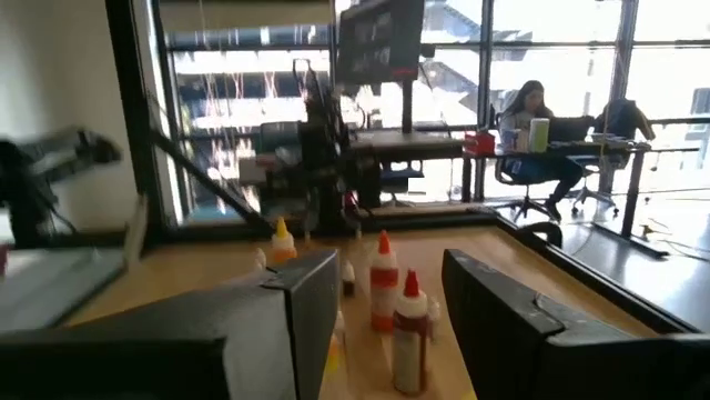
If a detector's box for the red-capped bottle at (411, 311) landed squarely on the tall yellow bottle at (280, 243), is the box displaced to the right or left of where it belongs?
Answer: left
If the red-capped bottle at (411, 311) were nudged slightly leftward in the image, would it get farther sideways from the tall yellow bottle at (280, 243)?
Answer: no
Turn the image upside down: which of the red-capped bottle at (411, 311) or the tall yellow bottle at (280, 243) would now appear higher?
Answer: the red-capped bottle
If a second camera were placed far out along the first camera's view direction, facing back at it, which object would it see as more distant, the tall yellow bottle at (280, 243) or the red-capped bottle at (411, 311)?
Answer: the red-capped bottle
